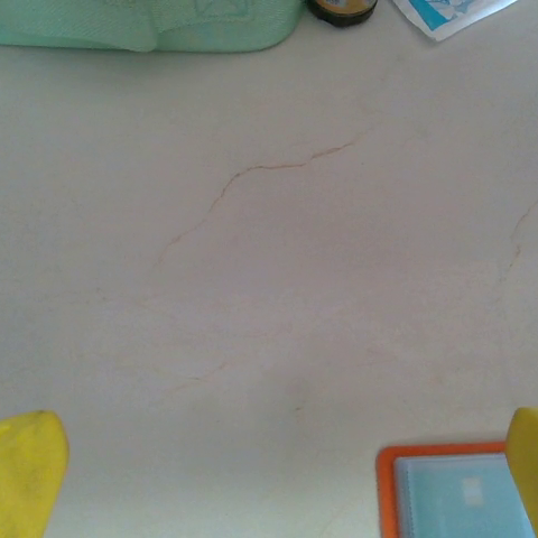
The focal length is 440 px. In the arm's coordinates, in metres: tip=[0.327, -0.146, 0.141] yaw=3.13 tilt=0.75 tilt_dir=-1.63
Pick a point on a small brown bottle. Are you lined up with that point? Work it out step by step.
Small brown bottle: pixel (350, 17)
Spot straight below the gripper: (275, 417)
Error right in the picture ≈ 0.046 m
Error up in the picture ≈ 0.226 m
Picture right, in the arm's axes = (cos(yaw), sin(yaw)) = (cos(3.13), sin(3.13)) = (-1.000, 0.012)
Picture up, in the arm's axes = (-sin(yaw), cos(yaw)) = (-0.012, -1.000)
Move = error right × picture right + error up × picture up = 0.046 × (-1.000, 0.012) + 0.226 × (-0.012, -1.000) = (-0.049, -0.225) m
Target = tip + move = (0.327, -0.146) + (-0.049, -0.225) = (0.278, -0.371) m
Distance to move = √((-0.049)² + (-0.225)²) = 0.230 m
Lined up (within 0.02 m)? 0.230 ≥ 0.02, so no
